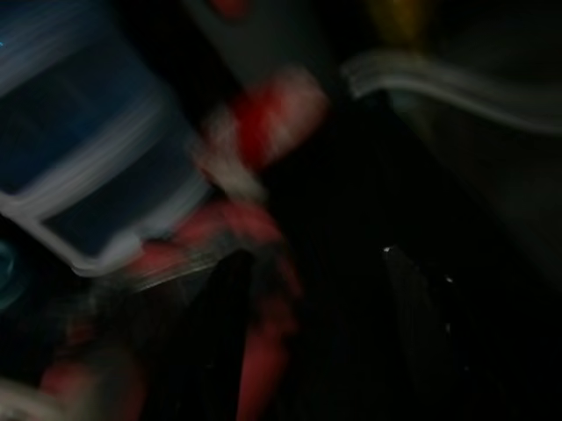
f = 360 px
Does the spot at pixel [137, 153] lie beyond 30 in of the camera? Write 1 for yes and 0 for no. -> 0
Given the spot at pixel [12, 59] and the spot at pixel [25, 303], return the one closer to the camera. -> The spot at pixel [12, 59]
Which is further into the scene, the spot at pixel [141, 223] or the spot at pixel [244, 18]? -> The spot at pixel [141, 223]
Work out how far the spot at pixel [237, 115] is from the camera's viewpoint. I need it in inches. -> 13.7 in
